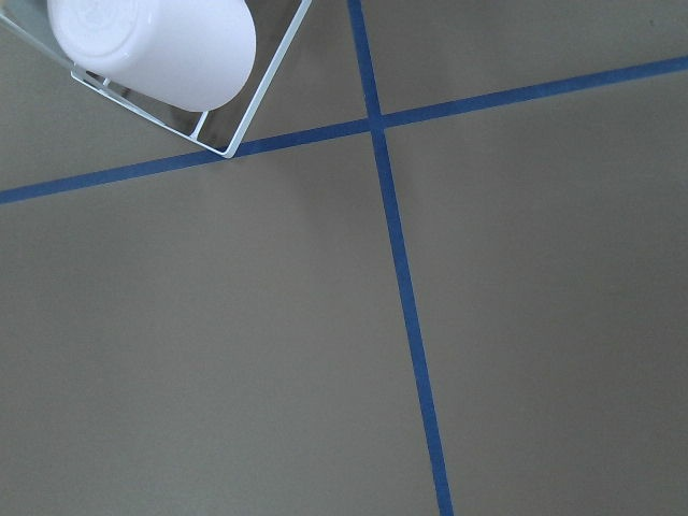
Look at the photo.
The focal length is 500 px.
Work out which of pixel x=112, y=386 and the white mug near x=152, y=44 is closer to the camera.
Answer:
The white mug near x=152, y=44
